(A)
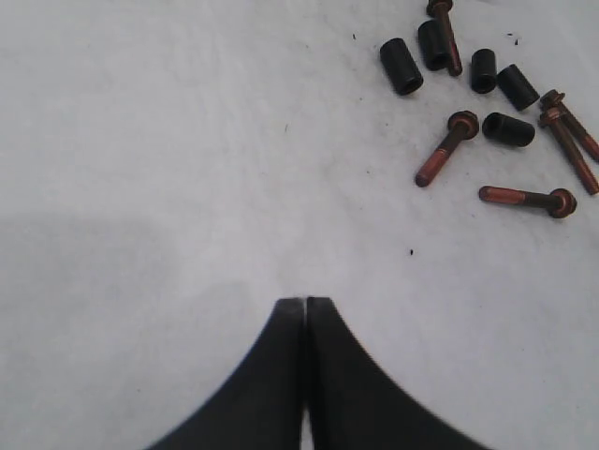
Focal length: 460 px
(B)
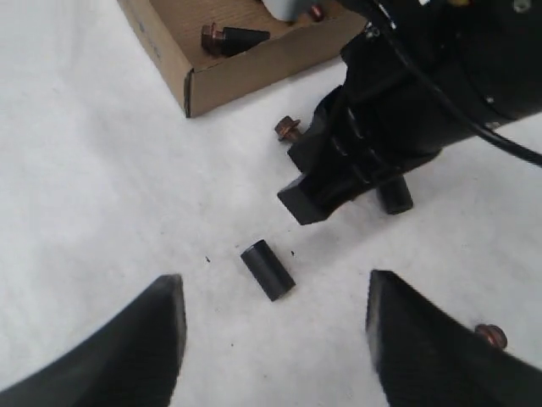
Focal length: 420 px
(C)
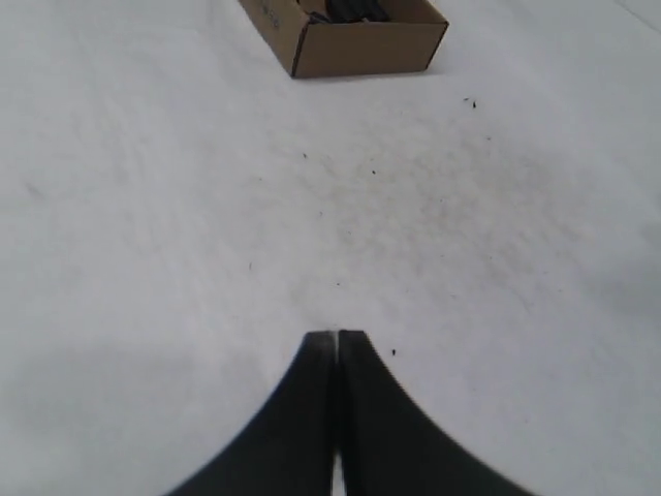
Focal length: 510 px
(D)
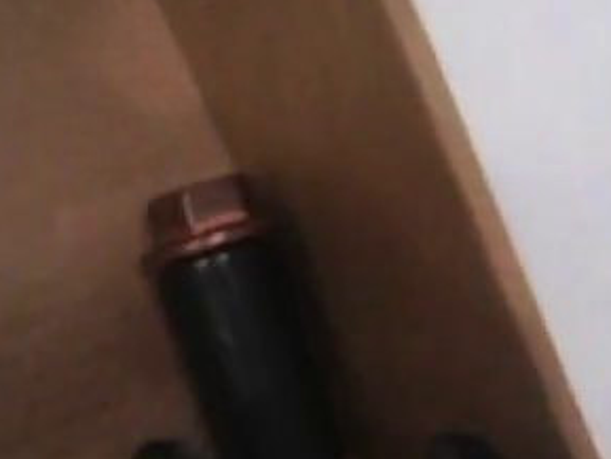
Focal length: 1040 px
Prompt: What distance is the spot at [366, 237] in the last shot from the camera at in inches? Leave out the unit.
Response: 5.2

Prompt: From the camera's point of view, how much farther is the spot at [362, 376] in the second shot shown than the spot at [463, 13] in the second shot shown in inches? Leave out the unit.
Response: 4.1

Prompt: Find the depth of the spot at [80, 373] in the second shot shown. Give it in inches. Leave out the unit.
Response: 2.8

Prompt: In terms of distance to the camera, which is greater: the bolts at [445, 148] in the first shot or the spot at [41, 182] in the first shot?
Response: bolts at [445, 148] in the first shot

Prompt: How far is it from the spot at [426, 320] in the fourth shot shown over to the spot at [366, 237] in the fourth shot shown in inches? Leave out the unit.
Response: 0.5

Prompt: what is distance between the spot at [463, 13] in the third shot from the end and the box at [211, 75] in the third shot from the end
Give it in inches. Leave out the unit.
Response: 5.9

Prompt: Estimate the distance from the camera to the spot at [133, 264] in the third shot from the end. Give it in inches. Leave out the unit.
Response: 9.5

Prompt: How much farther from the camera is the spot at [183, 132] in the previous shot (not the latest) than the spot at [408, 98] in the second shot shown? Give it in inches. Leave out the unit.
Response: 5.8

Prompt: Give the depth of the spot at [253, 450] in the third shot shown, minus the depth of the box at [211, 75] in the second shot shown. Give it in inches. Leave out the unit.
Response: -7.0

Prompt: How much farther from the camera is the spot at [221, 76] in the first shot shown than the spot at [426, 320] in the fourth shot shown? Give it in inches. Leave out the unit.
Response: 4.2

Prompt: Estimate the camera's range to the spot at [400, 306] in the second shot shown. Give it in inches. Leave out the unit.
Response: 3.7

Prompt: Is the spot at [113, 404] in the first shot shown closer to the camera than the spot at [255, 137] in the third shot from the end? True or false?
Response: true

